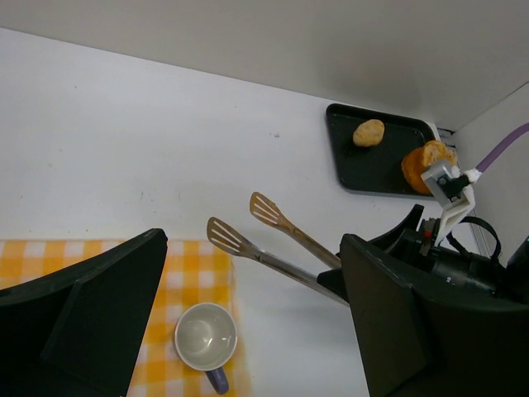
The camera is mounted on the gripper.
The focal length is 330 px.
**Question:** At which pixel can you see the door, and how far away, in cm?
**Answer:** This image doesn't seem to have a door in it.

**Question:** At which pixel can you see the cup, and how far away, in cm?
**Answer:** 207,337, 46.6 cm

